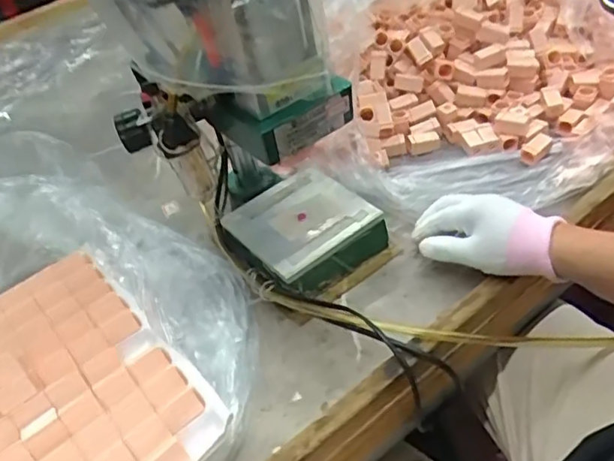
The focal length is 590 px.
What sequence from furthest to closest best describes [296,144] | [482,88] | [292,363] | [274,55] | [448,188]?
[482,88] → [448,188] → [292,363] → [296,144] → [274,55]

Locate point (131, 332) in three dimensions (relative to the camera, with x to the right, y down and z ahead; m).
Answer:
(-0.158, 0.092, 0.529)

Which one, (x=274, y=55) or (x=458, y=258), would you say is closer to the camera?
(x=274, y=55)

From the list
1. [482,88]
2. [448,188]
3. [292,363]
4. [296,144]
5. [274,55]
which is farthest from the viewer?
[482,88]

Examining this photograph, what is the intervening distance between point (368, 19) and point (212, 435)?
0.513m

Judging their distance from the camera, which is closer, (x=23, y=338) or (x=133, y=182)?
(x=23, y=338)

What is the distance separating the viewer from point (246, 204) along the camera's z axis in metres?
0.622

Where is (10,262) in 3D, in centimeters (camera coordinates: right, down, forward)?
(-33.6, 3.6, 66.6)

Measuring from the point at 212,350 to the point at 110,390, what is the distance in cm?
9.0

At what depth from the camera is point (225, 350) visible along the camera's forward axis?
0.521m

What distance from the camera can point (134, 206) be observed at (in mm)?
698

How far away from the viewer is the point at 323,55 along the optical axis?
47.3cm

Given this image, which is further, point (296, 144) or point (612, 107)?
point (612, 107)

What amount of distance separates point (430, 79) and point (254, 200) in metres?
0.282

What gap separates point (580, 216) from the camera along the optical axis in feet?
1.830

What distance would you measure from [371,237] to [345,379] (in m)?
0.146

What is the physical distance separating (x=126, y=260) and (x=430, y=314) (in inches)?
11.67

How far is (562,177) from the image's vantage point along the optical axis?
58.8cm

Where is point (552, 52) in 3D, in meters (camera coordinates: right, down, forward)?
(0.303, -0.219, 0.726)

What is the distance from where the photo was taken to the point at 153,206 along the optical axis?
0.712 metres

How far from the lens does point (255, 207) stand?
615mm

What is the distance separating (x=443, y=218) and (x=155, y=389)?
29.4 centimetres

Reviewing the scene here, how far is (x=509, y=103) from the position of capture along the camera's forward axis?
70.0cm
